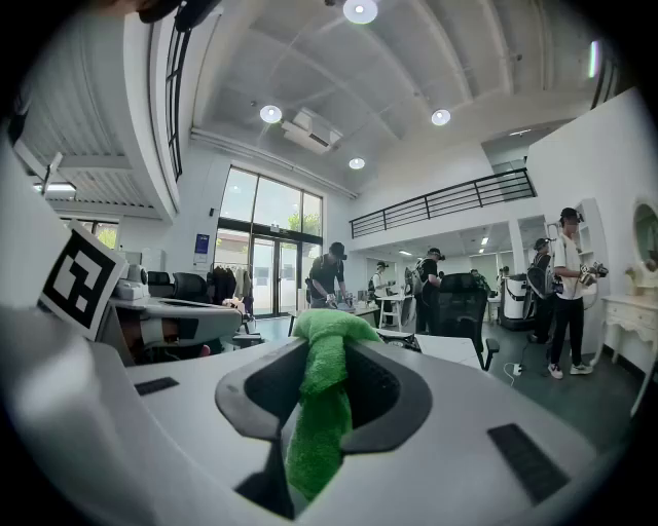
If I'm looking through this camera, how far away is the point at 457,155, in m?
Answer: 3.17
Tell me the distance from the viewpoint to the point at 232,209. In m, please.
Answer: 3.76
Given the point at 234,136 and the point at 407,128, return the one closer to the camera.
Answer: point at 234,136
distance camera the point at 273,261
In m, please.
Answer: 4.49
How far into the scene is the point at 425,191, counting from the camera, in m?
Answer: 4.00
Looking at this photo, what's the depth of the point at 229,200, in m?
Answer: 3.71
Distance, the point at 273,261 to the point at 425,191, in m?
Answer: 5.02
